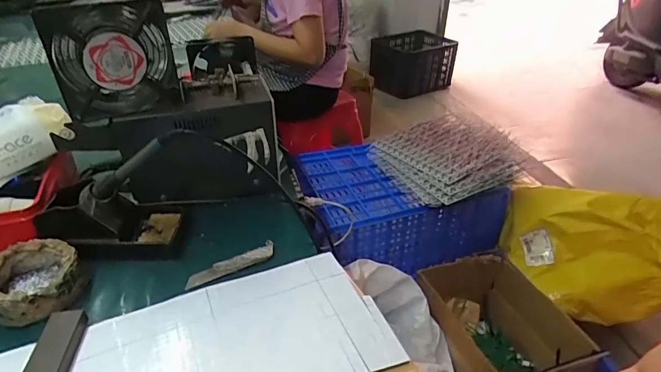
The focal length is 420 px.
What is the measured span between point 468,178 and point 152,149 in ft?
2.780

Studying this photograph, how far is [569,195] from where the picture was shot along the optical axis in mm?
1101

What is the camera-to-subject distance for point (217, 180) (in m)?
0.585

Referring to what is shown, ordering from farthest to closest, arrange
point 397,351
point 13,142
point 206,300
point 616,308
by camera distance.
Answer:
1. point 616,308
2. point 13,142
3. point 206,300
4. point 397,351

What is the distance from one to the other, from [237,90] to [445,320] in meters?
0.739

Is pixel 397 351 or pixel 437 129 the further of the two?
pixel 437 129

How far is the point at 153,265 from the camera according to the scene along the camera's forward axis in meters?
0.477

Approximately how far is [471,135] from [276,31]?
0.644m

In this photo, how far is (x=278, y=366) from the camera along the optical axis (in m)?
0.364

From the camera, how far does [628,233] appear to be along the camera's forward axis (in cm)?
108.0

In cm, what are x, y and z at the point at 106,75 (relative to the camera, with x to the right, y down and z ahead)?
(-23.4, -11.6, 44.3)

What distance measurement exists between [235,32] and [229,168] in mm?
690

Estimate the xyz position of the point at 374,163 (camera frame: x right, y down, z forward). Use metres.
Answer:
(0.127, -0.065, 1.214)

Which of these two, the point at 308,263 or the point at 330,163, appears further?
the point at 330,163

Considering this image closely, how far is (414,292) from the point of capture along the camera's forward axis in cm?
97.2

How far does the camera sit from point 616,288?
107.7 cm

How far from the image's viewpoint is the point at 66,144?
18.17 inches

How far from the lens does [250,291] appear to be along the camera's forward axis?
0.433 m

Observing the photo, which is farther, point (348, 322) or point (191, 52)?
point (191, 52)

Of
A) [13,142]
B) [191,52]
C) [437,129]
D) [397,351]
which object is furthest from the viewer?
[437,129]

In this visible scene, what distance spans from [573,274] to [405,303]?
49.9 centimetres

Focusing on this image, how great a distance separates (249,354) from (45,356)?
0.560 feet

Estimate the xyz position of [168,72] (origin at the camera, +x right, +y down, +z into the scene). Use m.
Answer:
(-0.182, -0.127, 0.477)
